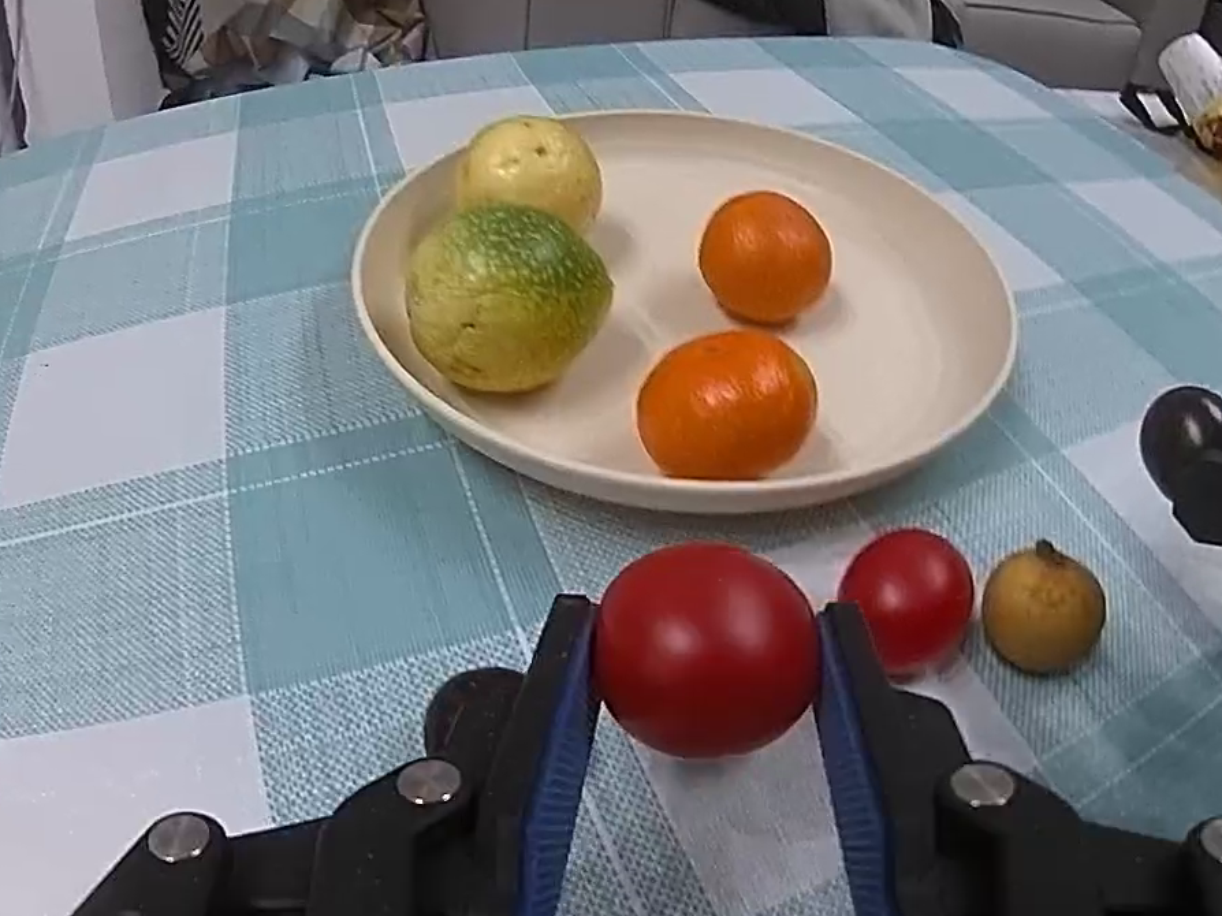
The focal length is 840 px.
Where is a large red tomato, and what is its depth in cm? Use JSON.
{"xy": [707, 650], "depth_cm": 10.3}
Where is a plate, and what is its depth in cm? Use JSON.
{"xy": [949, 369], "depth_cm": 24.3}
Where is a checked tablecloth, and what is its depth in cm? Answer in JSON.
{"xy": [44, 506], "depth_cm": 17.2}
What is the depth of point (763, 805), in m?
0.149
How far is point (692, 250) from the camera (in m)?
0.282
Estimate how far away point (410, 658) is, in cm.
16.3
